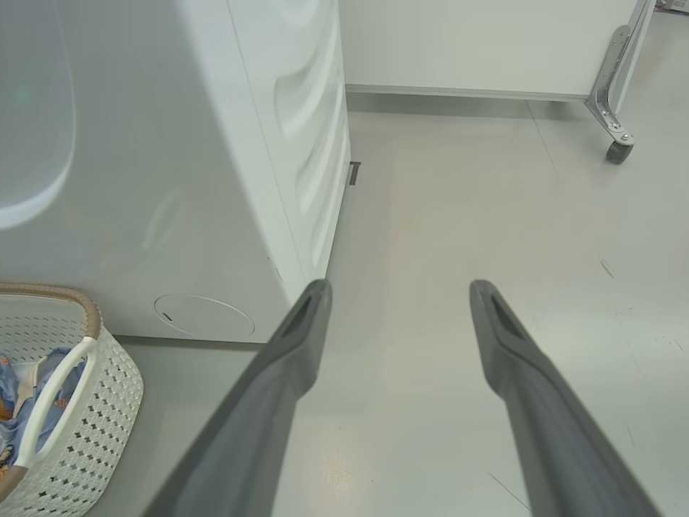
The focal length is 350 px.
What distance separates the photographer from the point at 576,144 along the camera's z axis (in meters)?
0.778

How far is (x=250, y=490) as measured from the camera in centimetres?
5.6

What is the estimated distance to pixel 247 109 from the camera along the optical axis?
26.5cm

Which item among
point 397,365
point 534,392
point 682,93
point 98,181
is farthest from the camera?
point 682,93

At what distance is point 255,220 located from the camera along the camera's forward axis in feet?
0.970

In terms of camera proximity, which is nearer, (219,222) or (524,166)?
(219,222)

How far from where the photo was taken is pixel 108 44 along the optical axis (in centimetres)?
21.3

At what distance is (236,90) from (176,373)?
0.374m

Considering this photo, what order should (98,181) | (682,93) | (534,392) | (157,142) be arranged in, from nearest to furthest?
(534,392), (157,142), (98,181), (682,93)

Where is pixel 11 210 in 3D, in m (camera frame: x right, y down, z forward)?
(-0.287, -0.041, 0.331)

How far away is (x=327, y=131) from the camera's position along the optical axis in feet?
1.772

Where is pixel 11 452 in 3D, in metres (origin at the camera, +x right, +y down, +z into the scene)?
(-0.300, 0.175, 0.326)

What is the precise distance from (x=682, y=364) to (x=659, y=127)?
71.6 cm

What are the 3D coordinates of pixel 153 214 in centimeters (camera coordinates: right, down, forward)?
(-15.2, -3.5, 30.3)

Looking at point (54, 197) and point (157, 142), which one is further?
point (54, 197)

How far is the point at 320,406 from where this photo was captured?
0.424 m

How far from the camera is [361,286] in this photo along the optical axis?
1.791 ft

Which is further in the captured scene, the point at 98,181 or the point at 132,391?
the point at 132,391

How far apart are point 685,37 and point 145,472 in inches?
85.90

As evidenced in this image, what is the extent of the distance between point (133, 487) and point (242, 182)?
35.9 centimetres

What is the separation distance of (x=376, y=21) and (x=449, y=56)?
171 millimetres

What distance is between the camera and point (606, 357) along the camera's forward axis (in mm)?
426

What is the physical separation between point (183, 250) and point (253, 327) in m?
0.129
